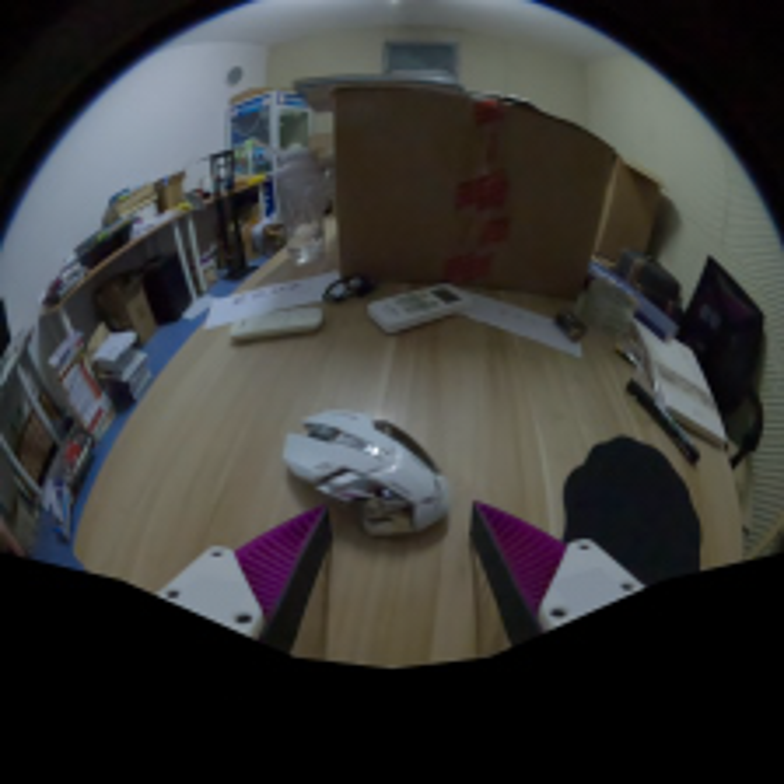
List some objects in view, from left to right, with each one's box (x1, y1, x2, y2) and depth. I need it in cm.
1. white paper sheet: [206, 273, 340, 329]; 41.7 cm
2. white remote control: [231, 308, 322, 343]; 35.0 cm
3. clear plastic bottle: [276, 150, 326, 266]; 41.0 cm
4. white computer mouse: [284, 410, 448, 536]; 18.8 cm
5. cardboard box: [332, 88, 616, 298]; 33.5 cm
6. white remote control: [368, 284, 469, 332]; 36.2 cm
7. white paper sheet: [462, 294, 581, 357]; 39.6 cm

